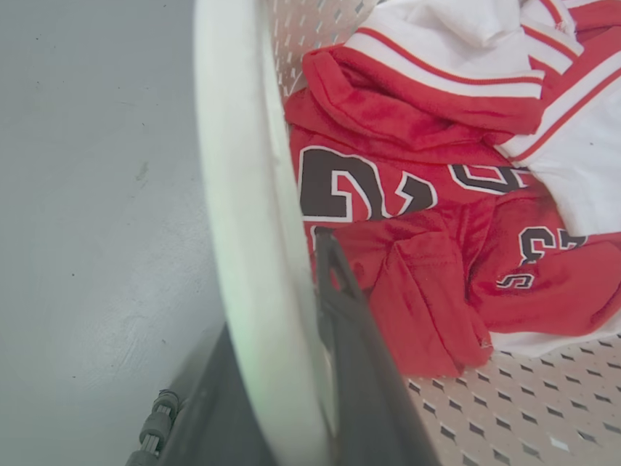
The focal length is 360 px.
Camera-to-pixel (380, 250) range?
23.4 centimeters
Give the 3D distance separating pixel (416, 210) and pixel (50, 427).
28.2 centimeters
What's the z-distance of pixel (141, 382) from the camera?
23.8 centimeters
